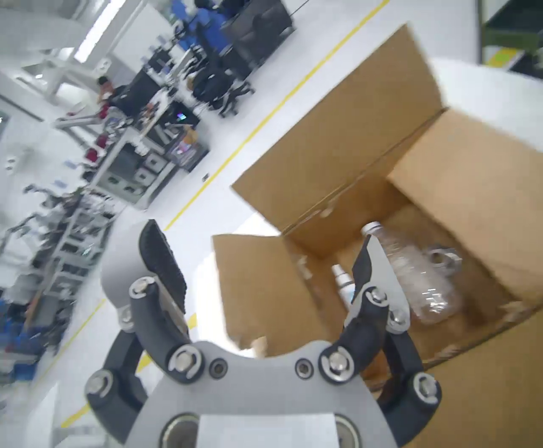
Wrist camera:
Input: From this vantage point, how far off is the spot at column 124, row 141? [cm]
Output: 268 cm
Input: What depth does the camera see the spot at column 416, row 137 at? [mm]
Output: 281 mm
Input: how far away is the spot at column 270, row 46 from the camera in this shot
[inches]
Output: 106 in
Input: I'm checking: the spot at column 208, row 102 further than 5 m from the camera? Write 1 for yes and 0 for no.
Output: 0
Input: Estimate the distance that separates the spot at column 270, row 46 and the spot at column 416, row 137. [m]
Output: 3.38 m
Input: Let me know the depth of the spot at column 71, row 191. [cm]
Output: 458 cm
